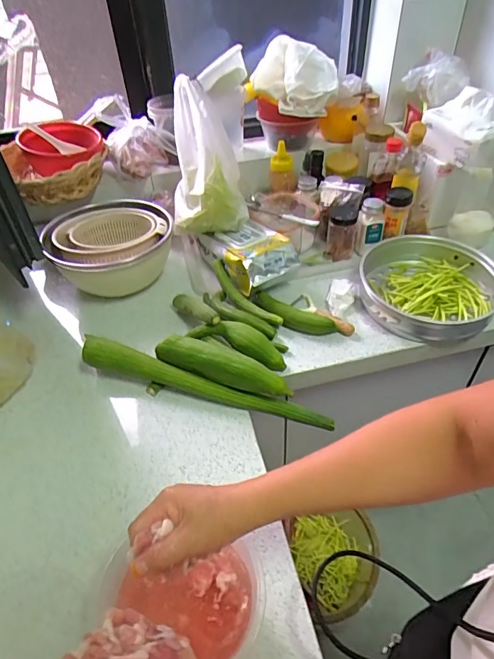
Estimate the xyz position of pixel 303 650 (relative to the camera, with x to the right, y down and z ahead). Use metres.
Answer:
(0.060, 0.343, 0.464)

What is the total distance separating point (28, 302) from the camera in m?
0.896

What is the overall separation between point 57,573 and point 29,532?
0.068 meters

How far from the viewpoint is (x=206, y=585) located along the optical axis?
1.540 feet

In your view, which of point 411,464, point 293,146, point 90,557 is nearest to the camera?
point 411,464

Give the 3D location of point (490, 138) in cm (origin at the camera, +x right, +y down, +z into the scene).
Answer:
(46.6, -36.5, 83.1)

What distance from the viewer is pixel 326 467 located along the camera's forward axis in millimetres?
383

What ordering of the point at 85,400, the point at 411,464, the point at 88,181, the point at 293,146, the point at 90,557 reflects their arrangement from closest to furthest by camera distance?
the point at 411,464
the point at 90,557
the point at 85,400
the point at 88,181
the point at 293,146

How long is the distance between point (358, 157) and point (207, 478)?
786 mm

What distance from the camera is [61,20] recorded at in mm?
982

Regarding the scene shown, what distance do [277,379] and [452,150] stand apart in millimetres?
626

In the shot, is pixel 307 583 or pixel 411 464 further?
pixel 307 583

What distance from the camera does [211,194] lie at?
0.821 m

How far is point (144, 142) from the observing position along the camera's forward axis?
102.0 cm

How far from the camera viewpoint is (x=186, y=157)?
87.7cm

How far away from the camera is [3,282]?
94.4 centimetres

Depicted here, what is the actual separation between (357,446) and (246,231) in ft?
1.923

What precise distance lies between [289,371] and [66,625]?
0.457 m

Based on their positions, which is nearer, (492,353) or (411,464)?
(411,464)

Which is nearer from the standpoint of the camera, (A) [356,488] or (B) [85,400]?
(A) [356,488]

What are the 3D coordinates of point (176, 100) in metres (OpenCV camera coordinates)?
(-0.142, -0.460, 0.873)

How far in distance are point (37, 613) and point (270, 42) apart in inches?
45.44

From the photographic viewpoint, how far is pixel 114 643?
0.340 m
